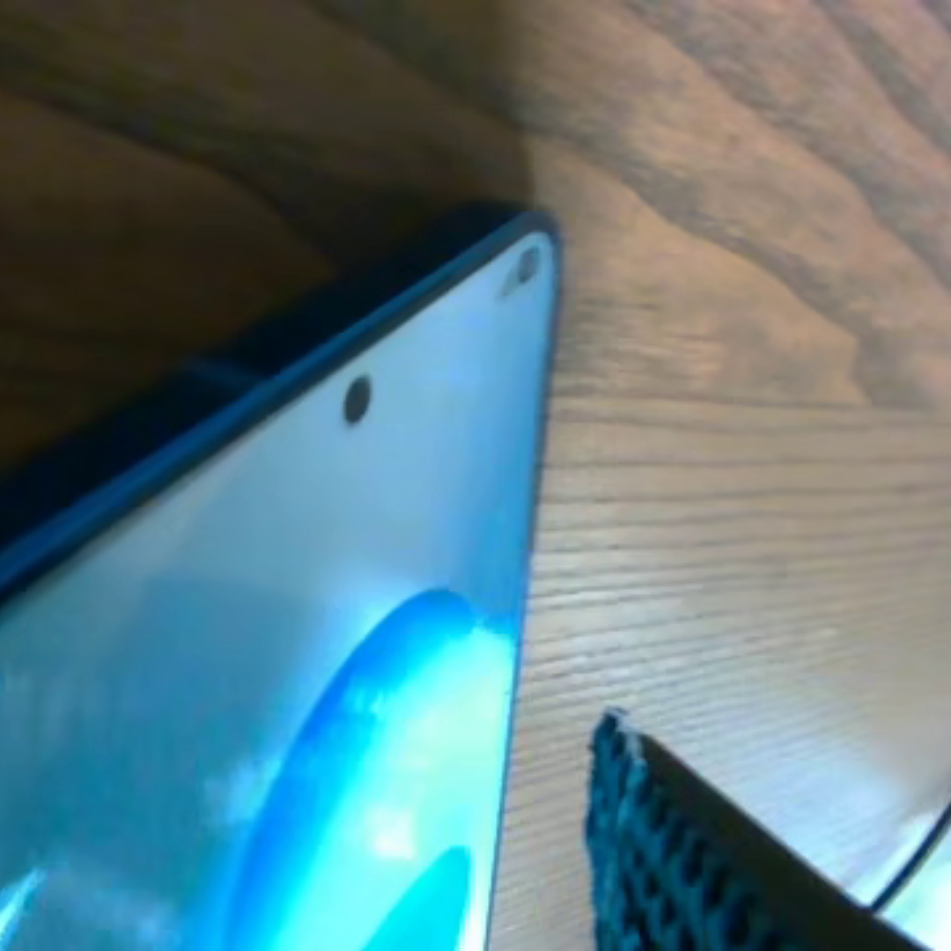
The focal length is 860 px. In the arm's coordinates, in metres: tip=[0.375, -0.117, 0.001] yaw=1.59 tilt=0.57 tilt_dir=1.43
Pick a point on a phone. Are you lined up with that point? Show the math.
Phone: at (133, 711)
Where the gripper would land: (360, 776)
Offset right in the picture ~ -0.024 m
Offset up in the picture ~ 0.024 m
Picture right, in the arm's axes = (cos(yaw), sin(yaw)) = (cos(1.59), sin(1.59)) = (-0.019, 1.000)
Picture up, in the arm's axes = (-sin(yaw), cos(yaw)) = (-1.000, -0.019)
Move = offset right * picture right + offset up * picture up = -0.024 * (-0.019, 1.000) + 0.024 * (-1.000, -0.019) = (-0.024, -0.024) m
Goal = tip + move = (0.375, -0.117) + (-0.024, -0.024) = (0.351, -0.141) m
Length of the move = sqrt((-0.024)**2 + (-0.024)**2) = 0.034 m
Lined up (within 0.02 m)? 0.034 >= 0.02, so no
